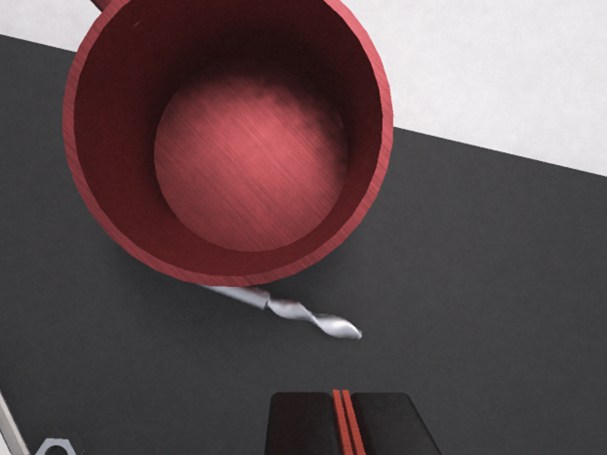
1. What's the distance to the point at x=100, y=395 from the camera position? Report lengths in cm.
21.8
2. How far from the camera would you say the mug at x=226, y=129 is? Report lengths in cm.
21.1
3. the depth at the point at x=452, y=175? Report lengths in cm.
21.9
4. What distance separates the point at x=434, y=316 from the camera? Report lengths in cm.
22.1
